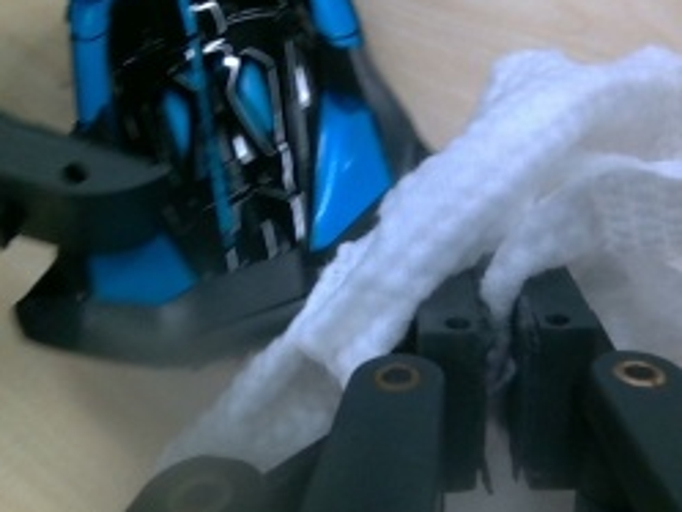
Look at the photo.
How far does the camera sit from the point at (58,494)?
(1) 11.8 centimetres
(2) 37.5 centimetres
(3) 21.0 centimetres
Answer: 1
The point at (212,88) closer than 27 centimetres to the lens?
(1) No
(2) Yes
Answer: 2
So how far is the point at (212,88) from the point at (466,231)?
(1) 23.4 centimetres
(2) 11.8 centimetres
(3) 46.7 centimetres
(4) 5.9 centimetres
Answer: 4
